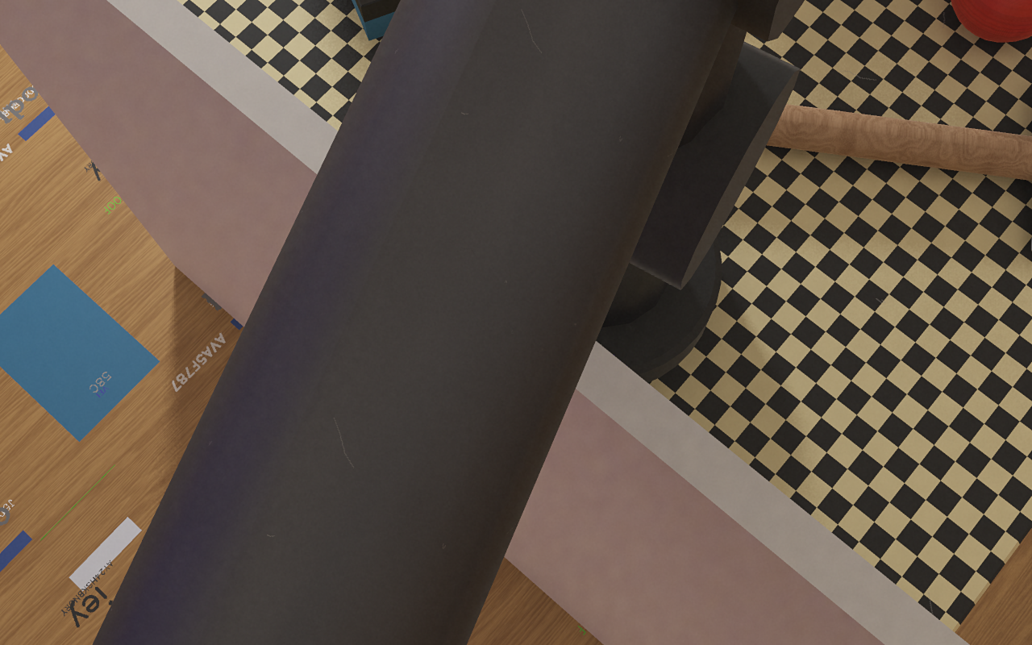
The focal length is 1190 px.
Is point (734, 617) nearer to the camera than point (147, 181), or the other way round?
Answer:
point (734, 617)
Along the viewing direction, how far away is point (322, 612) in cm? Just the number.
Answer:
23.8
Give me the range from the camera to point (383, 16). Give it in cm. Just the number.
Answer:
71.1
Roughly how far is point (424, 93) from point (734, 617) in the actual scene in cm? Just the number.
Answer:
40.8
how far away is point (992, 3) from point (647, 464)
Give it in cm. Just the number.
Answer:
38.7
Distance of point (647, 464) from the lens in cm? Just the number.
Answer:
47.3
the depth at point (992, 3) in cm? Just the number.
Answer:
68.1
Please give distance of point (147, 181) from point (383, 16). Give it in cm. Just the number.
Answer:
30.1
